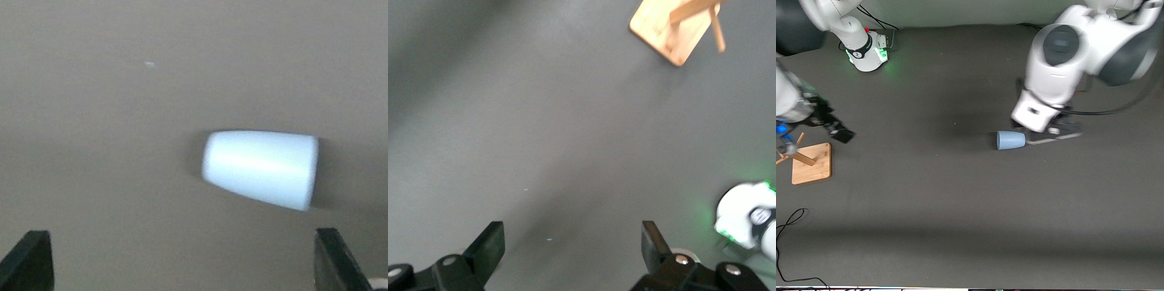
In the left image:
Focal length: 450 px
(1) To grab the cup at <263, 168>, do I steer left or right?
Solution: Right
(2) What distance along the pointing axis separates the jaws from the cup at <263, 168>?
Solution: Around 0.276 meters
